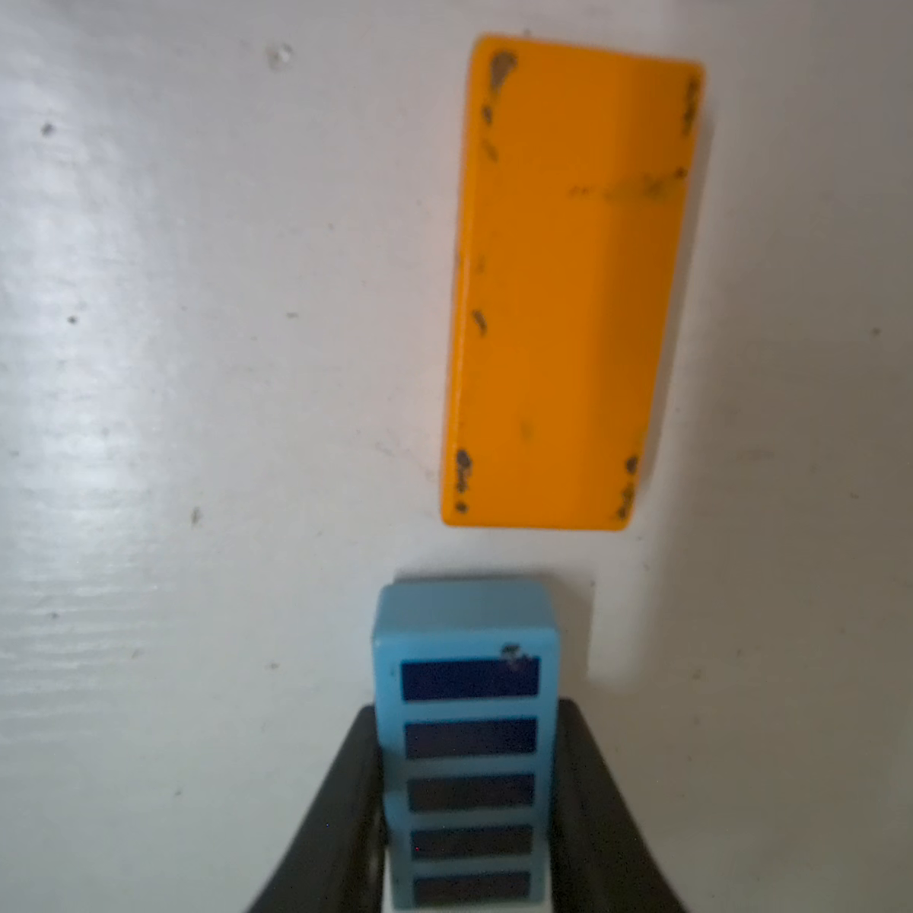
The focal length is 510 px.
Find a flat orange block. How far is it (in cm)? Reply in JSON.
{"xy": [571, 278], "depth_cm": 6.8}
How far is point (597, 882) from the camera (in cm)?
6.2
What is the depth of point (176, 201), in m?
0.071
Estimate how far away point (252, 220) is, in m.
0.073
